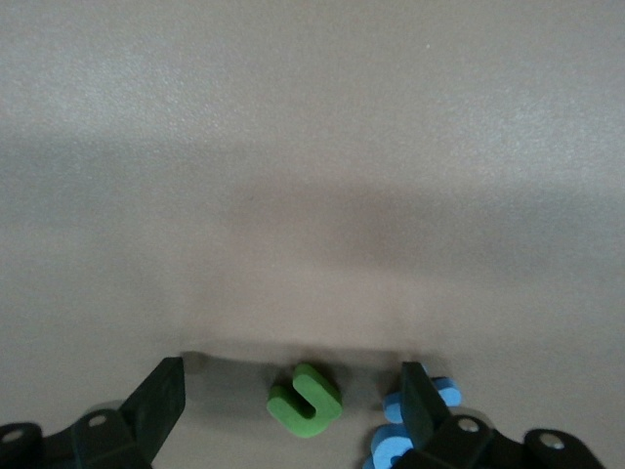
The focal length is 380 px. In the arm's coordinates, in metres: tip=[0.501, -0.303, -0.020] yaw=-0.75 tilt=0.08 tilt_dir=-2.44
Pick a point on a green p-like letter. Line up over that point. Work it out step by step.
Green p-like letter: at (307, 409)
Going straight down, the gripper lands at: (291, 381)
Gap right in the image: about 0.008 m
Gap up in the image: about -0.004 m
Image right, in the arm's axes = (cos(yaw), sin(yaw)) = (cos(-0.75), sin(-0.75)) = (0.732, -0.682)
Image up, in the arm's axes = (-sin(yaw), cos(yaw)) = (0.682, 0.732)
Move = gap right * image right + gap up * image up = 0.008 * (0.732, -0.682) + (-0.004) * (0.682, 0.732) = (0.003, -0.008) m
New position = tip + move = (0.501, -0.303) + (0.003, -0.008) = (0.504, -0.311) m
Distance to move = sqrt(0.003^2 + (-0.008)^2) = 0.009 m
Lined up already (within 0.02 m)? 0.009 < 0.02, so yes
